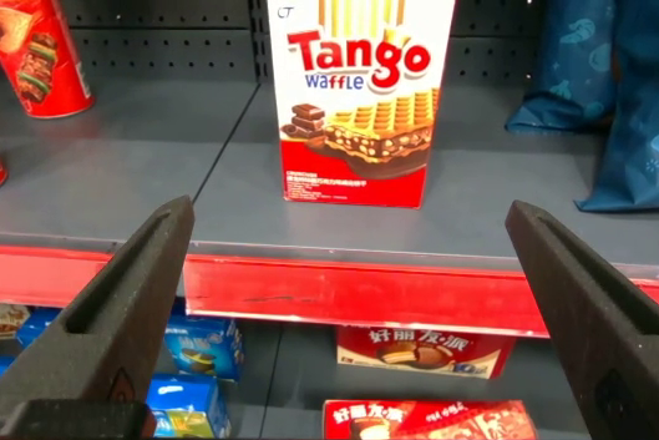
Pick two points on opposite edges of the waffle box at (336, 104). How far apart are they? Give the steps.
Actual size ≈ 10.9 cm
Edge pixels: (275, 104), (439, 104)
Size in pixels = 439 − 275 = 164 px
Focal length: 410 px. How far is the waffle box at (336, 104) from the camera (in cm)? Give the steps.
Distance = focal length × actual size / size in pixels = 410 × 10.9 / 164 = 27.2 cm
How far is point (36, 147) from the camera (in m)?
0.377
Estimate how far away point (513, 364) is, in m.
0.661
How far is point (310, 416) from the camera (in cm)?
60.3
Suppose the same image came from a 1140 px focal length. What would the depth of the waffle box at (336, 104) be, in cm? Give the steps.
Distance = focal length × actual size / size in pixels = 1140 × 10.9 / 164 = 75.8 cm
